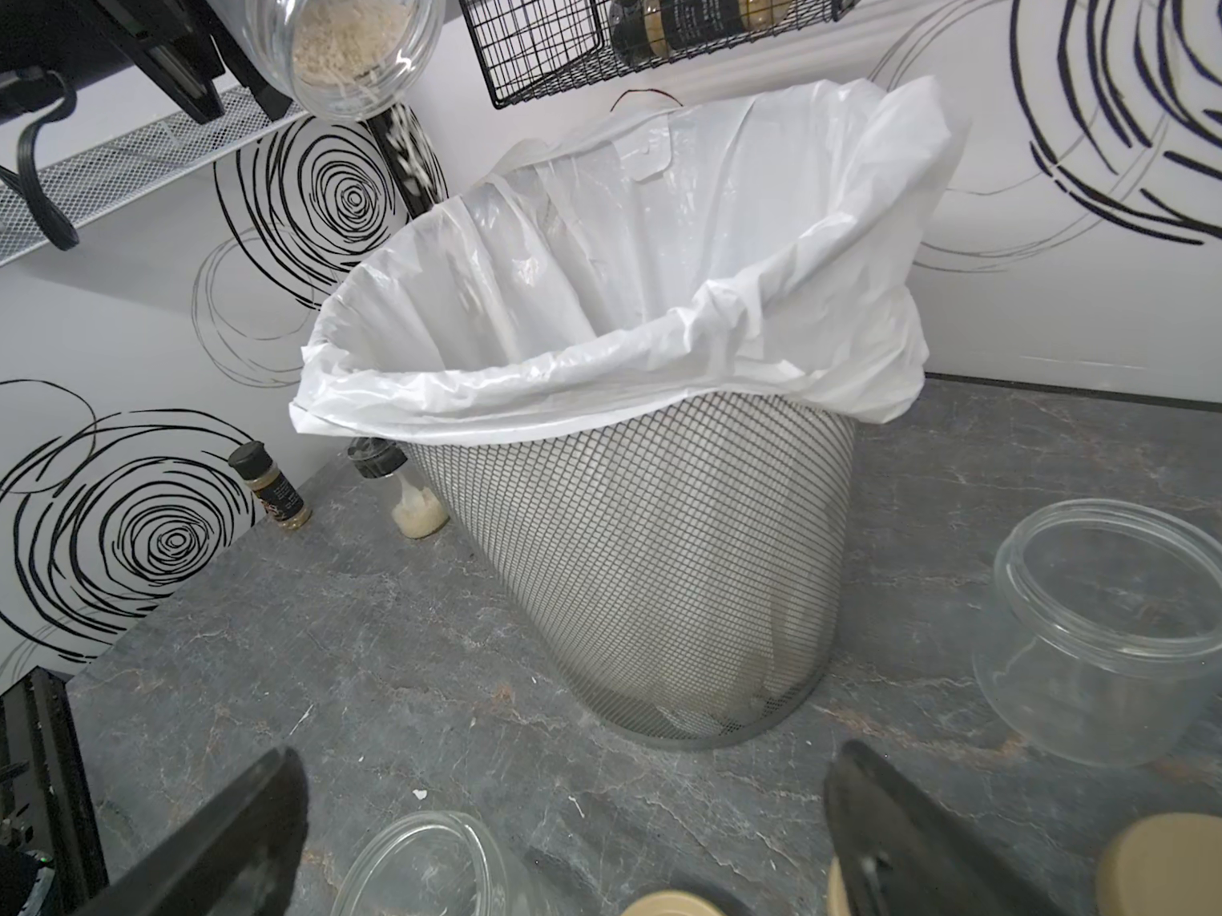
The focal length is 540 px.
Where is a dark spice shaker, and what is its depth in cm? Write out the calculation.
Pixel: (249, 461)
Opposite edges: (239, 446), (302, 524)
Size in the image = sqrt((302 - 239)^2 + (524 - 446)^2) = 100 px
Physical size: about 11.3 cm
Depth = focal length * physical size / size in the image = 540 * 11.3 / 100 = 61.0 cm
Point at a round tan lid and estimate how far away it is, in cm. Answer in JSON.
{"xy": [1200, 881], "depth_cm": 22.6}
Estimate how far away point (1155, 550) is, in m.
0.250
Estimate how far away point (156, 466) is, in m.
0.679
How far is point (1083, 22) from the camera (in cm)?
34.4
